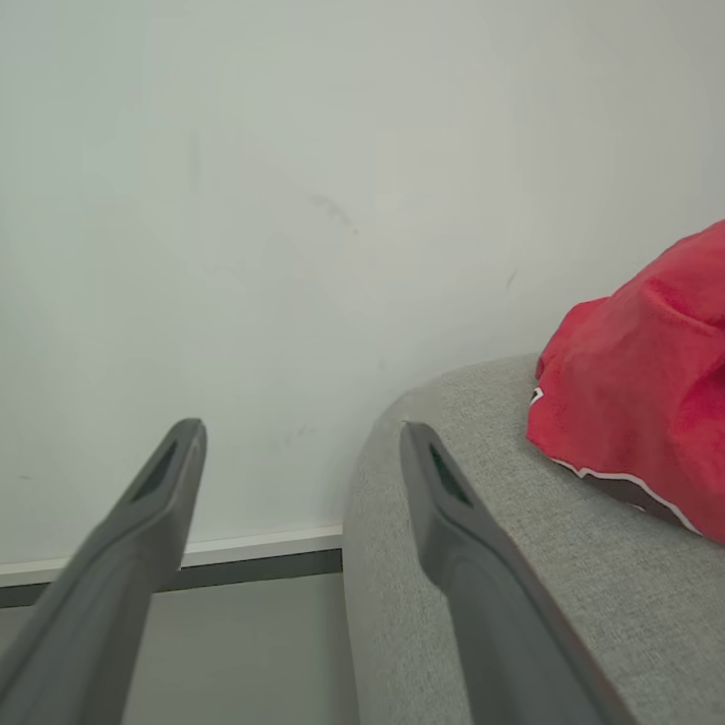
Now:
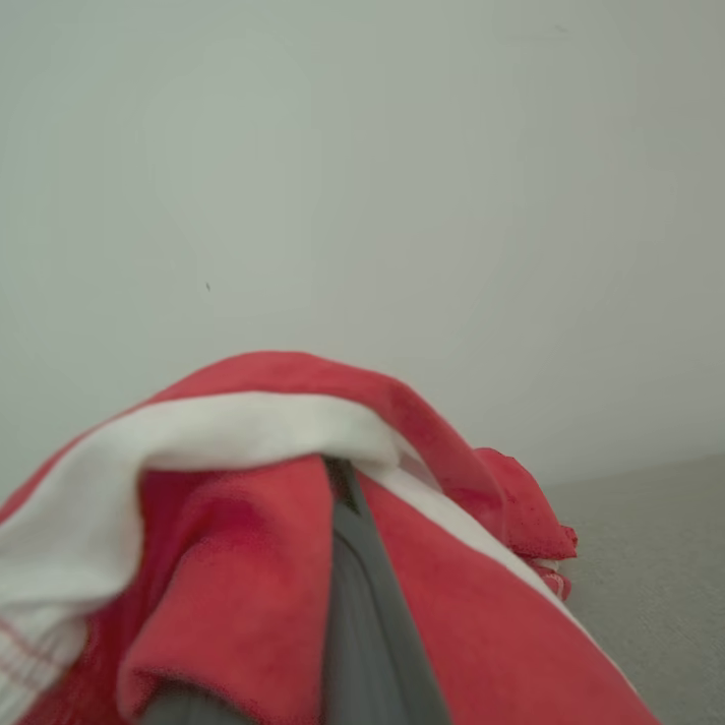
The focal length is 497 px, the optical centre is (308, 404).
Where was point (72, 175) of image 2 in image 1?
out of view
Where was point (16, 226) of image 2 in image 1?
out of view
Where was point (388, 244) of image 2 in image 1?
out of view
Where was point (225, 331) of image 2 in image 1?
[300, 36]
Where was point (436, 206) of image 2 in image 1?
out of view
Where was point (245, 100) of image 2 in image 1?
out of view
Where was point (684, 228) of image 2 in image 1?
out of view
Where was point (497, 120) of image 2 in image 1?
out of view
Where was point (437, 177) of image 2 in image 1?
out of view
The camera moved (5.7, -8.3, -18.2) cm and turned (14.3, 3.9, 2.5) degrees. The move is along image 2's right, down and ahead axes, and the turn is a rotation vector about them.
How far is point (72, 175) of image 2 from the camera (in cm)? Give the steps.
Same point in image 1: out of view, so can't triangulate
Estimated depth ≈ 52.6 cm
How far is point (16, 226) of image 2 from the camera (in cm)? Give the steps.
Same point in image 1: out of view, so can't triangulate
Estimated depth ≈ 53.2 cm
